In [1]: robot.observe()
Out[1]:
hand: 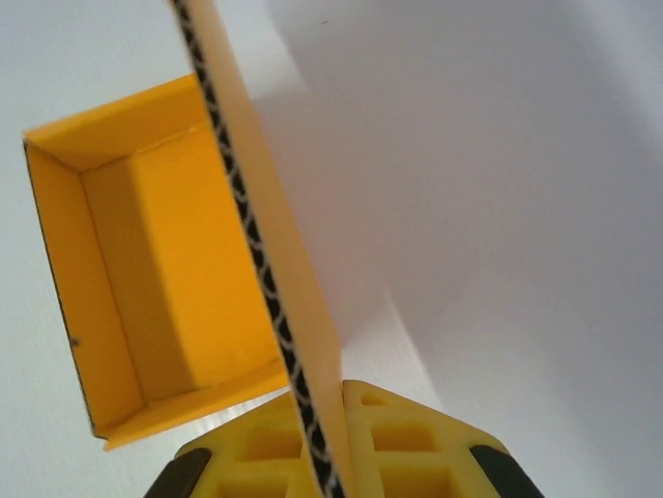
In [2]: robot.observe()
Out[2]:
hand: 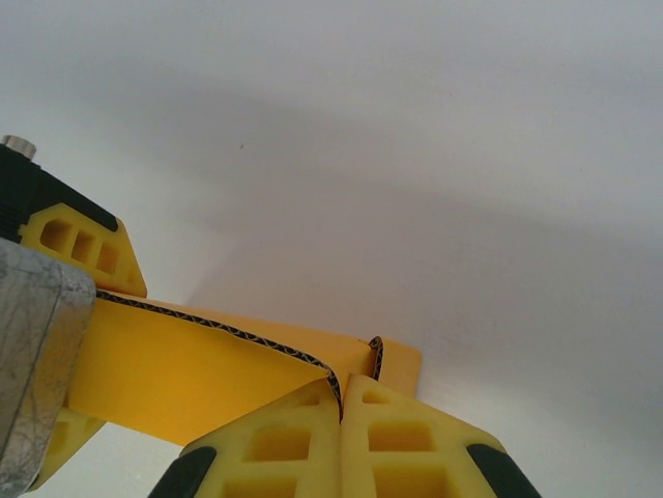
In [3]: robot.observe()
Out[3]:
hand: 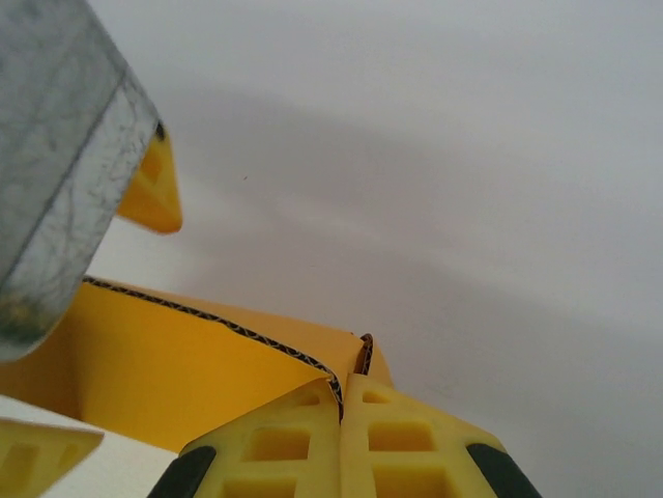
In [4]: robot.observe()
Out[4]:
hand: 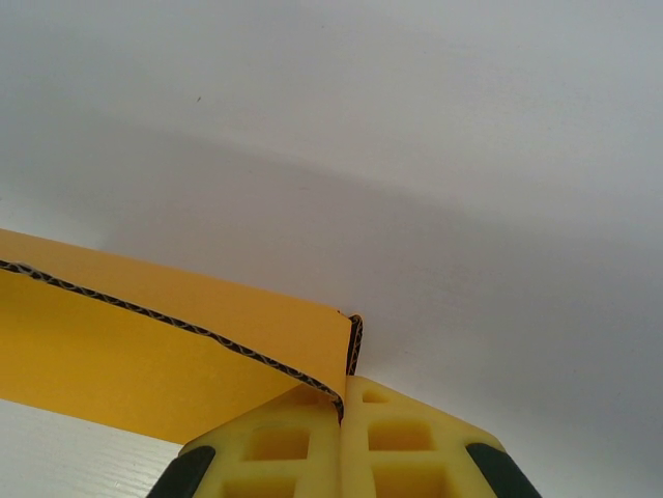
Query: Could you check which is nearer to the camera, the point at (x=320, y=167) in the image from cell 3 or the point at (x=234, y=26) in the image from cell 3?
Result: The point at (x=320, y=167) in the image from cell 3
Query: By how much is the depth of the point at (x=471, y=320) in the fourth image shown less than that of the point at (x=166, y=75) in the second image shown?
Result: 12.7 centimetres
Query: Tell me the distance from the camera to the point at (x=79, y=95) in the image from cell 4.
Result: 24.7 centimetres
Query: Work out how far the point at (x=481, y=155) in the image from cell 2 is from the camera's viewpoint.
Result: 23.0 centimetres
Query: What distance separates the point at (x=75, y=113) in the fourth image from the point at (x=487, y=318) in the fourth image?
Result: 26.4 centimetres
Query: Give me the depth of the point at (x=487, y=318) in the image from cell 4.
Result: 20.3 centimetres
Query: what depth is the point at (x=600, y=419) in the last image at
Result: 18.9 centimetres
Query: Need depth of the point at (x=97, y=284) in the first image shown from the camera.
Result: 21.0 centimetres
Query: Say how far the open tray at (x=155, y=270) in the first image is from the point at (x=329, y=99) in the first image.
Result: 13.2 centimetres
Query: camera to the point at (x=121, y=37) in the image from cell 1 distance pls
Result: 24.2 centimetres
